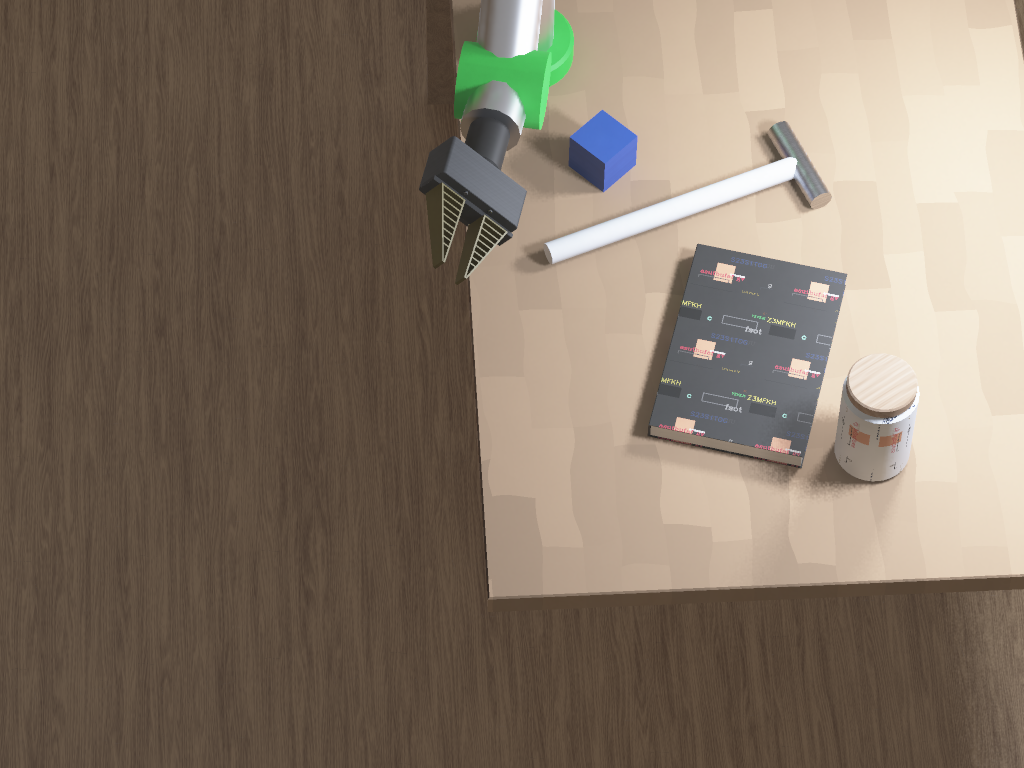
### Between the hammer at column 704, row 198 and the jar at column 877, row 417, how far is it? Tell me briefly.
Looks like 0.41 m.

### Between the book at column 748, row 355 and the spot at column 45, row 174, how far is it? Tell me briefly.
Looks like 1.47 m.

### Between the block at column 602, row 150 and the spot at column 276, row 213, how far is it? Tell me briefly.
Looks like 1.07 m.

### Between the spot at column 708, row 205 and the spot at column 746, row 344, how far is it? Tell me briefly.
Looks like 0.20 m.

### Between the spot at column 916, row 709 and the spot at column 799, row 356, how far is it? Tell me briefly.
Looks like 0.83 m.

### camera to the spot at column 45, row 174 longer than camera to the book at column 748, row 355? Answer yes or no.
yes

